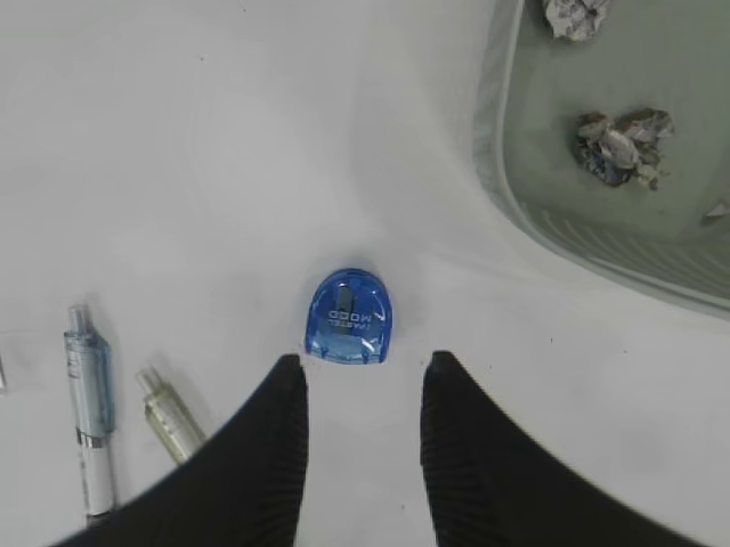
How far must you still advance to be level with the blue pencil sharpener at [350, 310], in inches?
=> 4.2 inches
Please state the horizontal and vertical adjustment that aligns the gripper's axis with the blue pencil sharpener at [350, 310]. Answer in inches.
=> left by 0.1 inches; down by 1.9 inches
